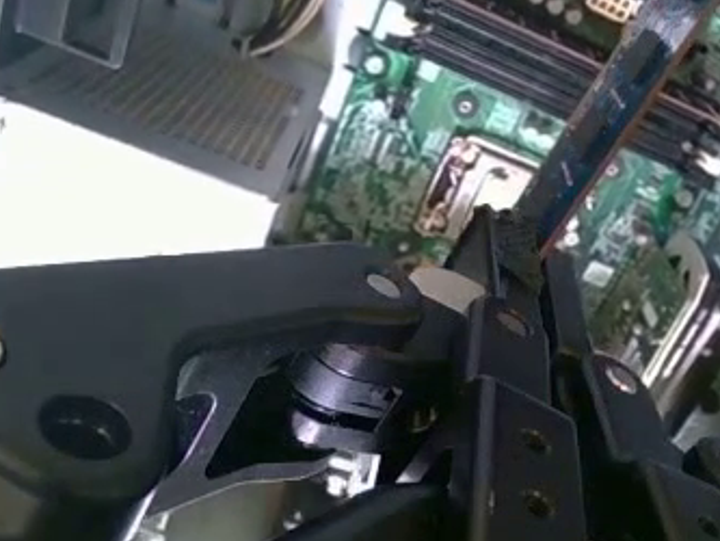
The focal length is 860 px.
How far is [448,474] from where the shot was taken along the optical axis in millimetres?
94

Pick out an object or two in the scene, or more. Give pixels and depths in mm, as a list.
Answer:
- ram (632, 81): 149 mm
- green motherboard (450, 156): 390 mm

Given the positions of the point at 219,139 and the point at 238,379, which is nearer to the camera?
the point at 238,379

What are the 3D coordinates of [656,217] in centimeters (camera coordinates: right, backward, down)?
(14.2, -39.8, -2.6)

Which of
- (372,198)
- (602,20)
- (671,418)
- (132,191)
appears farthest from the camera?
(671,418)

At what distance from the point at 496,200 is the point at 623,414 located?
29.1 centimetres

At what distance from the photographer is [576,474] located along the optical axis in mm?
87

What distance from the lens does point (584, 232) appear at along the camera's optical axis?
1.330 ft

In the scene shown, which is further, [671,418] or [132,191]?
[671,418]

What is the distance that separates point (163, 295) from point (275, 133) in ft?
0.714

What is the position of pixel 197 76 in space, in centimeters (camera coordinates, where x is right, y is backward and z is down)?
(-5.7, -32.3, -6.9)

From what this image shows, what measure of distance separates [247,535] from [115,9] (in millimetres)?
193

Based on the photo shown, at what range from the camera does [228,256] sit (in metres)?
0.102

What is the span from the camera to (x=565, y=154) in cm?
16.0

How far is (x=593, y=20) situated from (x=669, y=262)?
0.110m

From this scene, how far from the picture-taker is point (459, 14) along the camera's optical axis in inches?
14.05

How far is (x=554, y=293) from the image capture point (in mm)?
141

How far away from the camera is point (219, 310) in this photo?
0.092m
